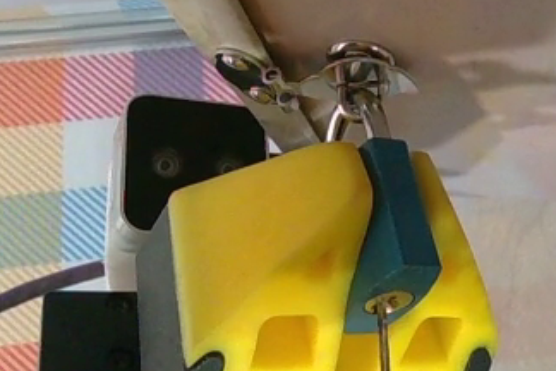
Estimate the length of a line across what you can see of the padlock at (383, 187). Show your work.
Real span: about 4.1 cm
Edge pixels: (375, 95), (395, 319)
Apparent span = sqrt((395 - 375)^2 + (319 - 95)^2) = 225 px
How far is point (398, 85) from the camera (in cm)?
12.9
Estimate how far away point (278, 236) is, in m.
0.10
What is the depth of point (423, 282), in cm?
10.4
